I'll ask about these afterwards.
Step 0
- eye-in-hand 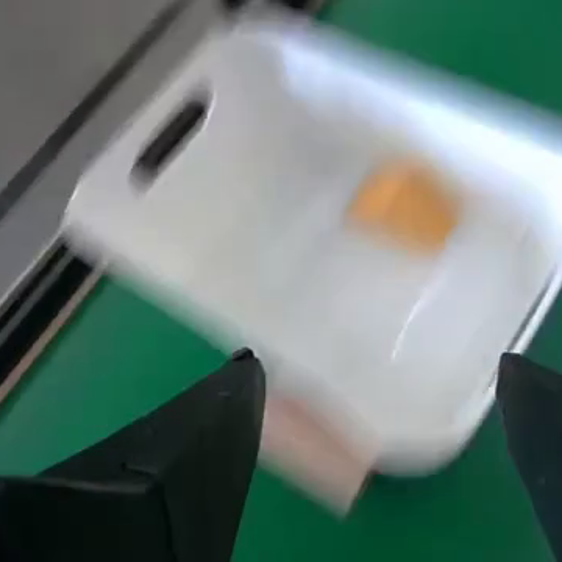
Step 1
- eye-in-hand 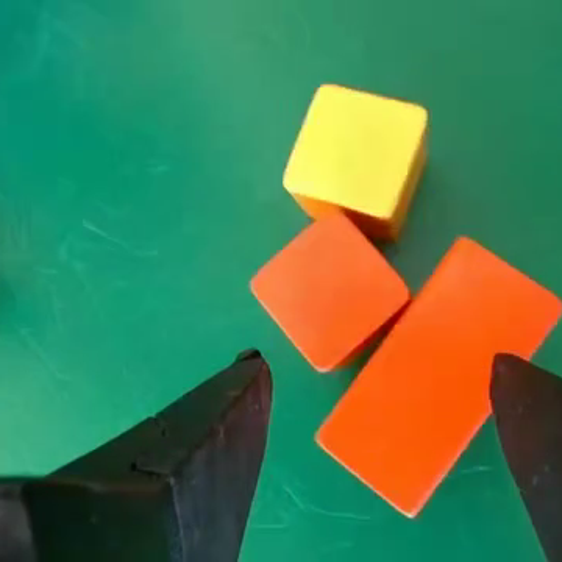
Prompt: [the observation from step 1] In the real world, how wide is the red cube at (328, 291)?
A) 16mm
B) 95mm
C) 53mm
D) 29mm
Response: D) 29mm

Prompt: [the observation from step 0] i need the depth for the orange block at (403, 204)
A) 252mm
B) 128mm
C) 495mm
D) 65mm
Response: A) 252mm

